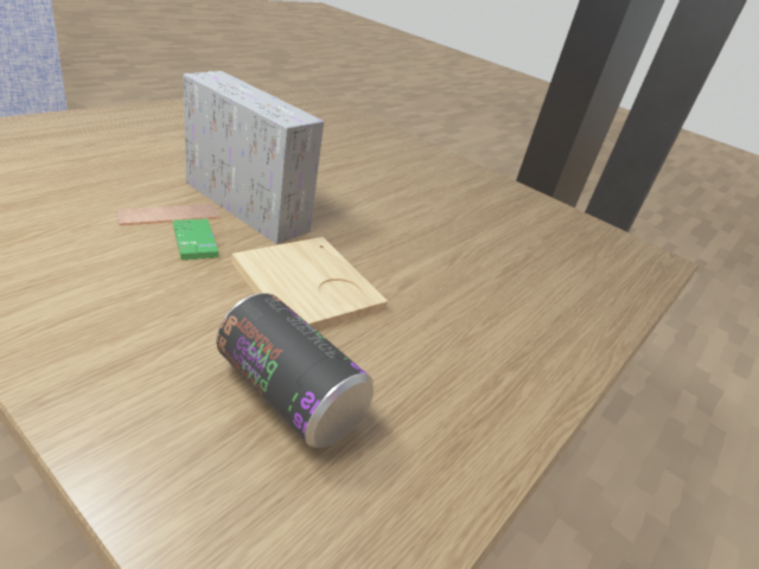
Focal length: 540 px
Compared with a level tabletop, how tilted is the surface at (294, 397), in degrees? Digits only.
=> 63
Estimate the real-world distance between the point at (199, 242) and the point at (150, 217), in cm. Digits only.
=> 8.3
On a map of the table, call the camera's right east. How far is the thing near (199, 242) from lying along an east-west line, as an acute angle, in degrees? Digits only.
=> 66
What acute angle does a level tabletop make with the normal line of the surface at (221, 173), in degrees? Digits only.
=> 0
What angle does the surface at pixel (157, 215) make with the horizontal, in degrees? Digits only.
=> 2
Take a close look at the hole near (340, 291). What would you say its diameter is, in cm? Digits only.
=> 4.7
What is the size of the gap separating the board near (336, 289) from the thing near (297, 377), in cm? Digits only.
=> 1.5
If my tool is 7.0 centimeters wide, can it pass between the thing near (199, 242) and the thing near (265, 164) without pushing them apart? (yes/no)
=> No
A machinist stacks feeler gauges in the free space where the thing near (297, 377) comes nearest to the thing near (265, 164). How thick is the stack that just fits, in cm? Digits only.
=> 16.6
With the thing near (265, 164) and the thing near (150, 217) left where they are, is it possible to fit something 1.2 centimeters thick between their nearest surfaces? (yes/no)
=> No
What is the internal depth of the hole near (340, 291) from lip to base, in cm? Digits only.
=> 0.3
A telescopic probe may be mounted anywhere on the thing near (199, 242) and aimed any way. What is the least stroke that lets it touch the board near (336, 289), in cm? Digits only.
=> 1.6
